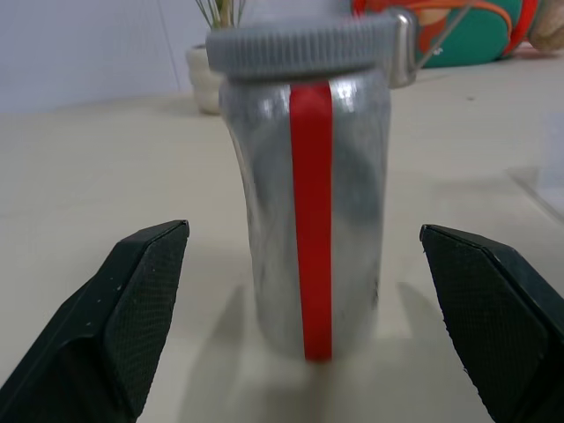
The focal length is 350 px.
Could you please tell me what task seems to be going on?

Reaching to grasp a container

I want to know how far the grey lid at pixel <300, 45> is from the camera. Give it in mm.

72 mm

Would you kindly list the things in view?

Silver container with red stripe and grey lid, black gripper fingers, pale tabletop, potted plant, metallic object, green and red-orange object

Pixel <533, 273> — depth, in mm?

68 mm

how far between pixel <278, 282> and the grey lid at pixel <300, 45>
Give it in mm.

65 mm

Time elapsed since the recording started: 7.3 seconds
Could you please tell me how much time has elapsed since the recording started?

7.3 seconds have elapsed since the recording started.

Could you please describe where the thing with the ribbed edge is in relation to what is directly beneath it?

The ribbed grey lid is on top of the silver container with a red stripe.

